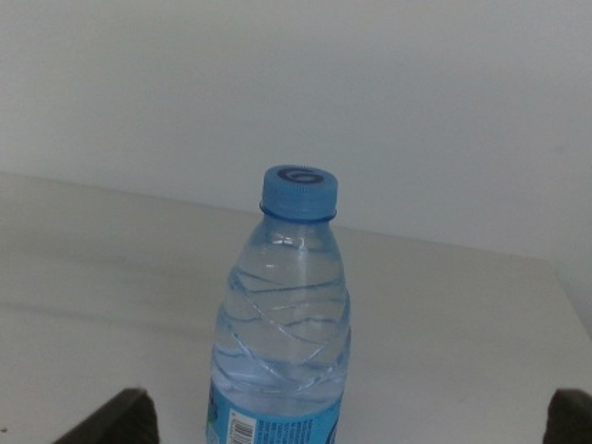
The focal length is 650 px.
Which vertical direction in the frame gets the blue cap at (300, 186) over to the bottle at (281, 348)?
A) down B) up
A
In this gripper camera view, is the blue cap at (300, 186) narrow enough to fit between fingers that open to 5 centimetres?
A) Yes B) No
A
